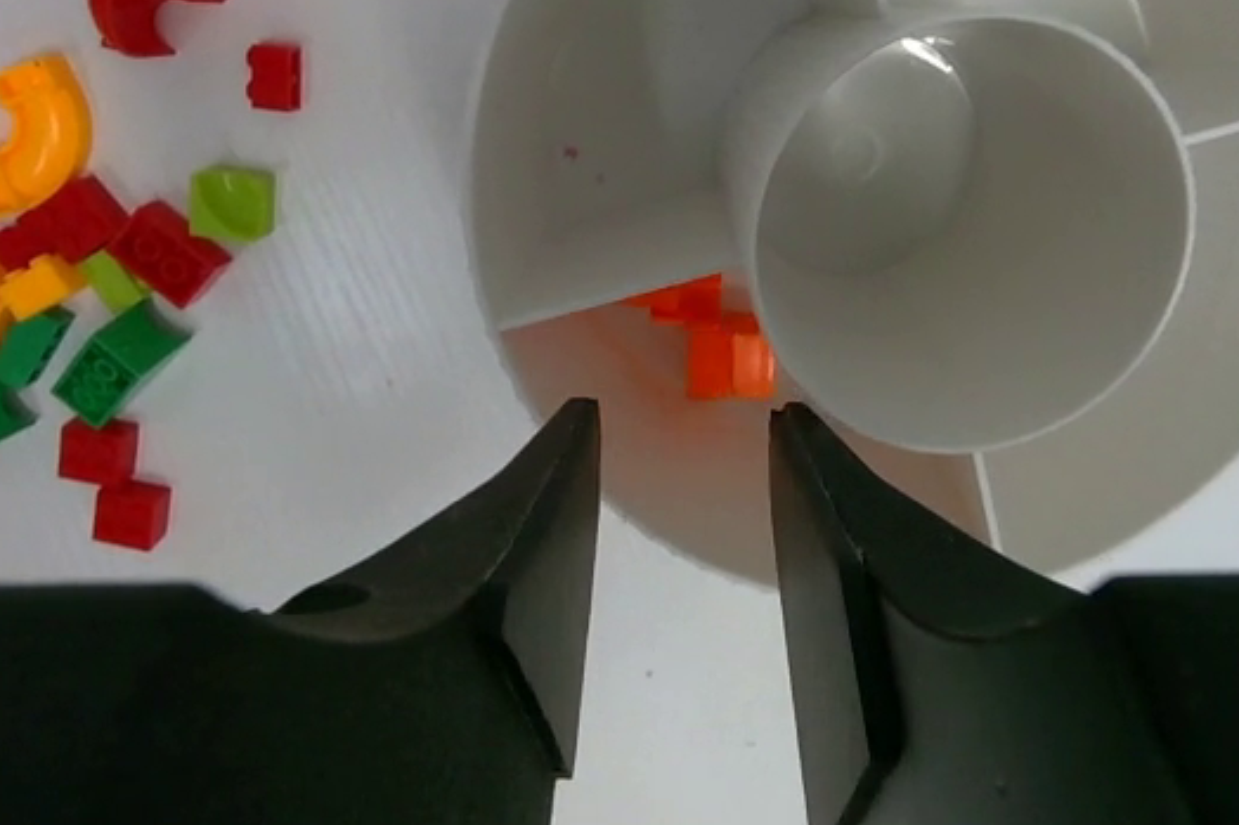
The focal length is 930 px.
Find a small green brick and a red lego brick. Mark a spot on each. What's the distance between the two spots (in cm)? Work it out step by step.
Small green brick: at (235, 202), depth ≈ 23.1 cm
Red lego brick: at (154, 249), depth ≈ 23.4 cm
Offset in the image plane ≈ 2.5 cm
Depth offset = 23.4 − 23.1 = 0.3 cm
Total distance = √(offset in the image plane² + depth offset²) = √(2.5² + 0.3²) = 2.5 cm
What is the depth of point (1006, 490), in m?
0.171
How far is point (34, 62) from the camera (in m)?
0.223
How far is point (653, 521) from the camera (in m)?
0.165
